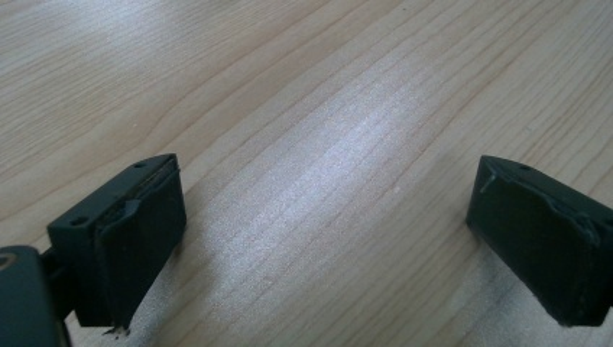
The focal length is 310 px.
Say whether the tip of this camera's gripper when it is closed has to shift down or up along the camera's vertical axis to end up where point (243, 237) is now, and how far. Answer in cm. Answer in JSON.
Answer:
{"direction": "down", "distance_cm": 1.8}

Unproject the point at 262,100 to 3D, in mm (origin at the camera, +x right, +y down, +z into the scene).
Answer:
(-17, -28, 120)

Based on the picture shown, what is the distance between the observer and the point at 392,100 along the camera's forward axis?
0.121 meters

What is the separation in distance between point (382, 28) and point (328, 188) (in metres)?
0.078

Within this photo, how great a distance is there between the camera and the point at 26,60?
0.408 ft

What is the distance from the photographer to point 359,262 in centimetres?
9.7

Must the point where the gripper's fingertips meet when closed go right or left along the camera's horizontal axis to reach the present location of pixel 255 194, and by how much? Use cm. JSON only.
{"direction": "left", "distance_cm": 2.7}

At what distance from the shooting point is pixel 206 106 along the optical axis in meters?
0.118

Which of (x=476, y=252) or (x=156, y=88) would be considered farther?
(x=156, y=88)

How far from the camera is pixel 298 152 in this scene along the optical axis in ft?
0.366

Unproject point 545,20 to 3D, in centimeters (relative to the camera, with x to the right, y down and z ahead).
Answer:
(10.8, -6.9, 14.0)

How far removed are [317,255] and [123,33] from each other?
121mm

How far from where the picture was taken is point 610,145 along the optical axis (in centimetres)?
11.6

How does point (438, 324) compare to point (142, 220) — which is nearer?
point (142, 220)

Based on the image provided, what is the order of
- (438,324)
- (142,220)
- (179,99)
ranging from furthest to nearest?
(179,99) → (438,324) → (142,220)

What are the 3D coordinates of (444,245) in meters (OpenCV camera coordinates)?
(0.044, 0.023, 0.100)

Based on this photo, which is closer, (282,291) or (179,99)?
(282,291)

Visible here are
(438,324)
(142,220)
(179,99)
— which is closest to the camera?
(142,220)

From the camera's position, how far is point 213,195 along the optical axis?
0.104 m

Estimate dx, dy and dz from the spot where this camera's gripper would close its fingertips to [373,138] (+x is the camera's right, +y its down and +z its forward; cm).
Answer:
(1.5, -1.5, 0.3)

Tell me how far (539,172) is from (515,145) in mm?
44

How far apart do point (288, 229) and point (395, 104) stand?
6.3 centimetres

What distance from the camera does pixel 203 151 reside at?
111mm

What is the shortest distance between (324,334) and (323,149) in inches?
2.33

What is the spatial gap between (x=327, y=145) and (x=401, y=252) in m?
0.044

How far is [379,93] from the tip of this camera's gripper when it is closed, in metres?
0.040

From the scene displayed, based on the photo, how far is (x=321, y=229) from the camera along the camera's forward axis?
0.101m
